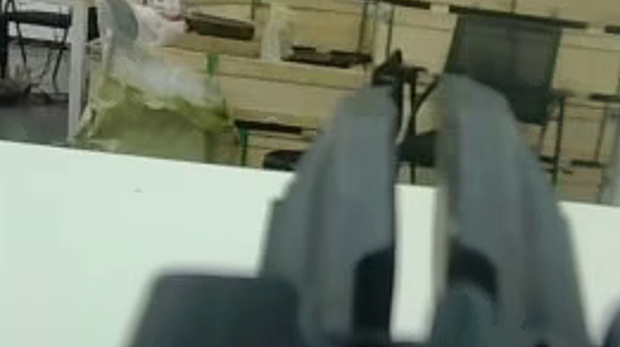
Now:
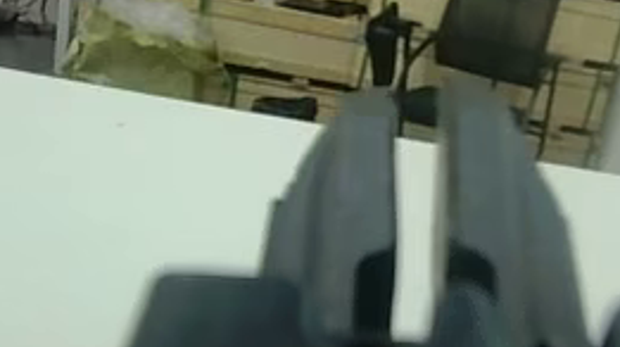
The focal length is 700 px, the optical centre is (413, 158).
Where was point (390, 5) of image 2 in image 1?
[394, 53]
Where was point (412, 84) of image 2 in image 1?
[420, 129]
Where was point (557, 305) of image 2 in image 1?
on the gripper
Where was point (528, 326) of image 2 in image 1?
on the gripper
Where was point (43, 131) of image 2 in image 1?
[61, 202]
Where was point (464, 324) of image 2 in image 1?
on the gripper
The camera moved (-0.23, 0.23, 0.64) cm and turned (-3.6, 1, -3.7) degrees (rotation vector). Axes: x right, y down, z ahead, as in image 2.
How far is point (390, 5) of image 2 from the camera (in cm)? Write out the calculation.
Same point in image 1: (394, 53)
Lens distortion: small
Without the rotation = (394, 53) rotated by (3.6, -1, 3.7) degrees = (390, 6)
Parallax in y = 6 - 5 = 1 px, too small to triangulate
Depth: about 285.0 cm
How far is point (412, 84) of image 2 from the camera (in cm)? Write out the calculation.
Same point in image 1: (420, 129)
Lens distortion: small
Without the rotation = (420, 129) rotated by (3.6, -1, 3.7) degrees = (411, 85)
Parallax in x = 411 - 412 = -1 px, too small to triangulate
Depth: about 275.7 cm
